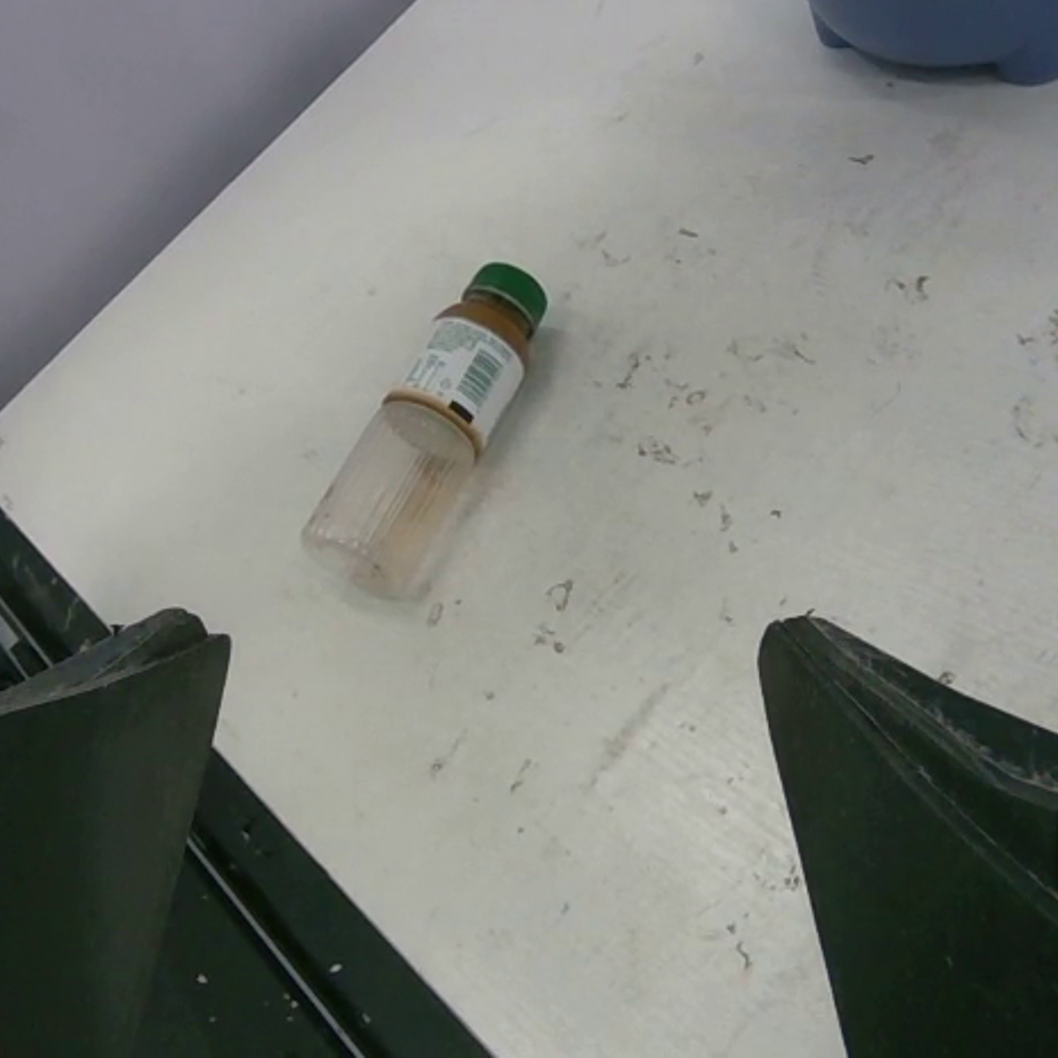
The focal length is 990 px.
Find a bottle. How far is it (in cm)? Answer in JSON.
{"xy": [377, 527], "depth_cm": 45.0}
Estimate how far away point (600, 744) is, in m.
0.377
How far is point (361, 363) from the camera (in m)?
0.564
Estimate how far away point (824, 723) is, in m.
0.123
